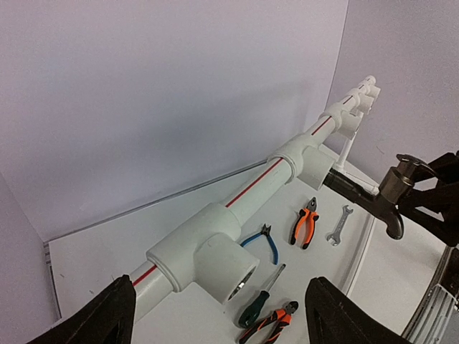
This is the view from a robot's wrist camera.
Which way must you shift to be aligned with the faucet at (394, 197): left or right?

right

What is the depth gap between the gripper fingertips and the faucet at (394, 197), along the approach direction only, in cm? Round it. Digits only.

10

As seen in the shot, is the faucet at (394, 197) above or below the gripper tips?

above

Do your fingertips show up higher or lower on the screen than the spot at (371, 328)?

higher

